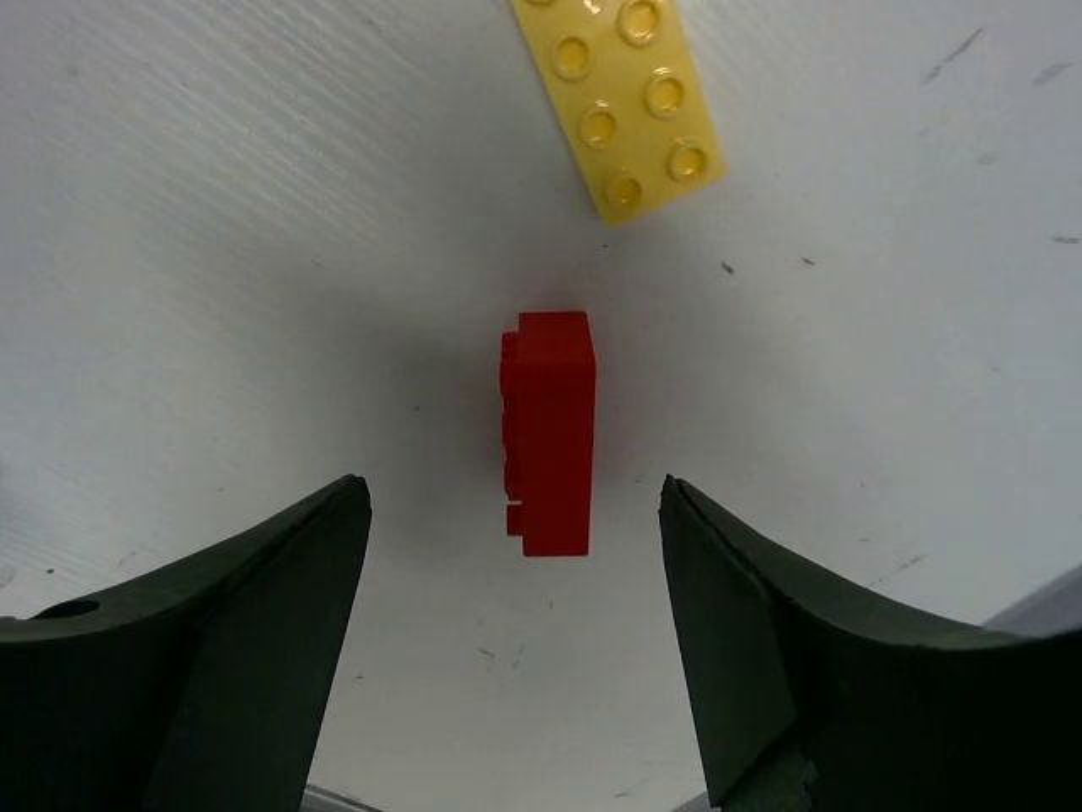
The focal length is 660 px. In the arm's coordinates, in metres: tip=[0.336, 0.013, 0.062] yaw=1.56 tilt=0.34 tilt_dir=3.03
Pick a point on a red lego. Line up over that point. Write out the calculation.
Red lego: pixel (546, 364)
Where the gripper would land: (513, 439)
Offset right in the image ≈ 0.008 m
Offset up in the image ≈ 0.021 m
Image right, in the arm's axes = (cos(yaw), sin(yaw)) = (cos(1.56), sin(1.56)) = (0.011, 1.000)
Image up, in the arm's axes = (-sin(yaw), cos(yaw)) = (-1.000, 0.011)
Move = offset right × image right + offset up × image up = 0.008 × (0.011, 1.000) + 0.021 × (-1.000, 0.011) = (-0.021, 0.008) m
New position = tip + move = (0.336, 0.013) + (-0.021, 0.008) = (0.315, 0.021) m
Distance to move = √((-0.021)² + 0.008²) = 0.022 m
Lined up to begin with (within 0.02 m)? 0.022 ≥ 0.02, so no
